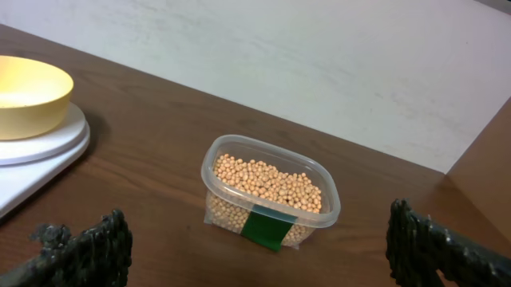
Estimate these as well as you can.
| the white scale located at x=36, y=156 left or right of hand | left |
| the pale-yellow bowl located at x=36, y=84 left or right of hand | left |
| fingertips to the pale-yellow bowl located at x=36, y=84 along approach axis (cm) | 24 |
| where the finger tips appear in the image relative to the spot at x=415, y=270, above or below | above |
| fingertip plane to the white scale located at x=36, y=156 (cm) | 16 |
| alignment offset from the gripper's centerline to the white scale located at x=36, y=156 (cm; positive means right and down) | [-22, 5] |
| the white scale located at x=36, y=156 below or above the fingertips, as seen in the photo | above |
